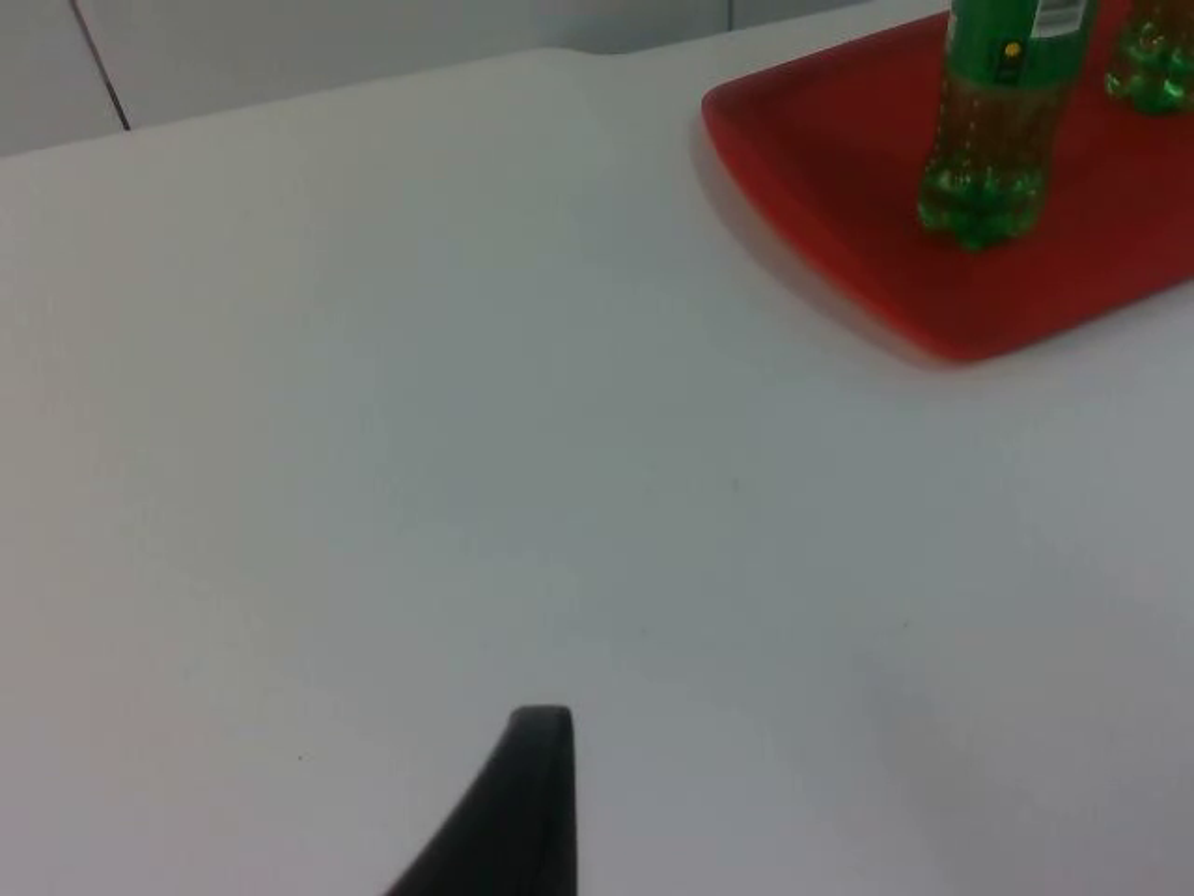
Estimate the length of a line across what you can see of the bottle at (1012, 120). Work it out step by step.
Real size ≈ 5.3 cm
Edge pixels: (940, 108), (1056, 128)
Apparent size = sqrt((1056 - 940)^2 + (128 - 108)^2) = 118 px
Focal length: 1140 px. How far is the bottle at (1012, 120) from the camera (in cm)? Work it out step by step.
Depth = focal length * real size / apparent size = 1140 * 5.3 / 118 = 51.2 cm
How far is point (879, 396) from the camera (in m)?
0.53
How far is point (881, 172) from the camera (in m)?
0.63
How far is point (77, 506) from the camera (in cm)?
51.1
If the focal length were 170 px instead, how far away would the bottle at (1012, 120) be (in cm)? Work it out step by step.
Depth = focal length * real size / apparent size = 170 * 5.3 / 118 = 7.6 cm
